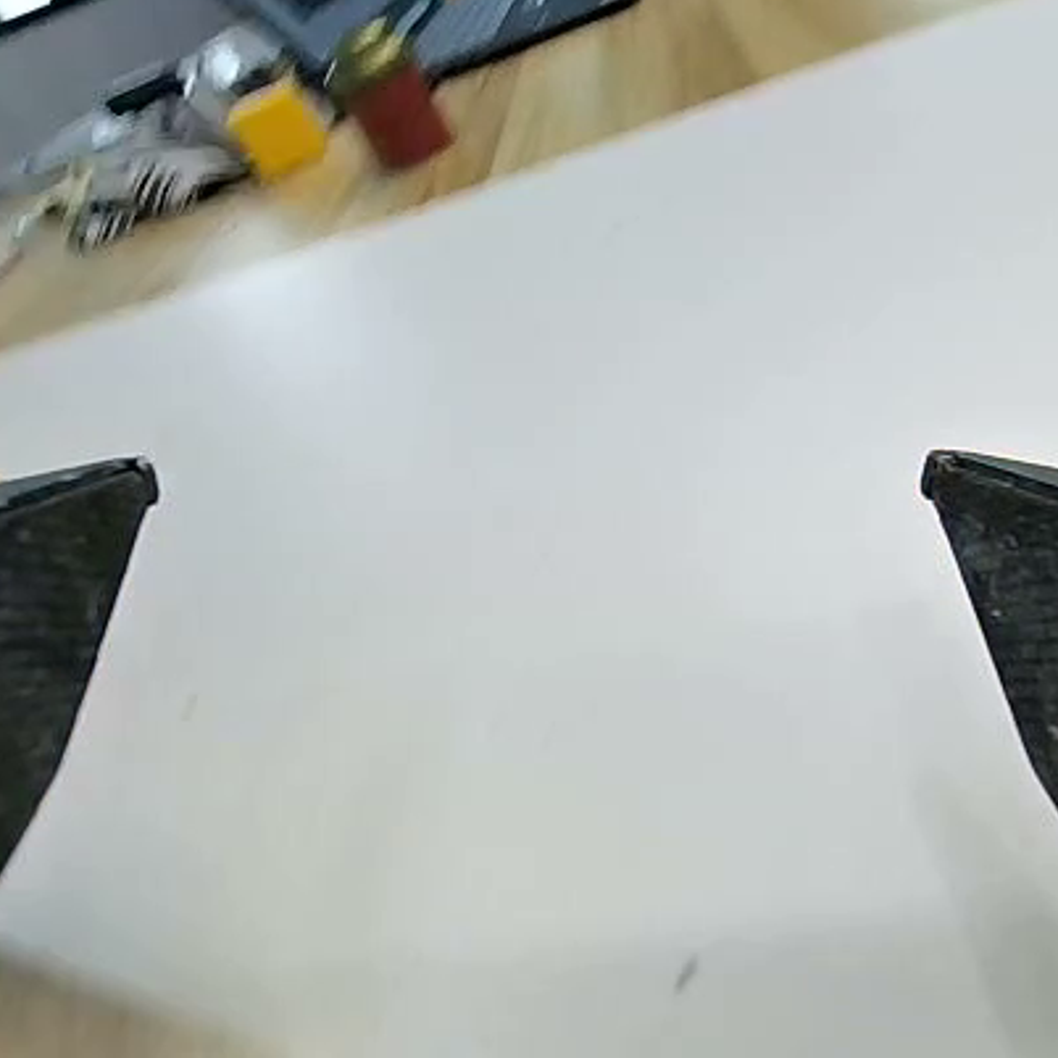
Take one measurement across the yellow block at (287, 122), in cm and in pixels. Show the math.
True size: about 5.9 cm
Edges: (245, 152), (312, 106)
Size in the image = sqrt((312 - 245)^2 + (152 - 106)^2) = 81 px
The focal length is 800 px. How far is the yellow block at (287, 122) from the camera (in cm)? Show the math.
Distance from the camera = focal length * true size / size in the image = 800 * 5.9 / 81 = 58.3 cm
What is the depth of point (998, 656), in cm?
8.6
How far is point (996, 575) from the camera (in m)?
0.086
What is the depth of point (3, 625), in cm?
7.2
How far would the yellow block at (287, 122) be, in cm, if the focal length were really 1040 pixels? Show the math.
Distance from the camera = focal length * true size / size in the image = 1040 * 5.9 / 81 = 75.8 cm
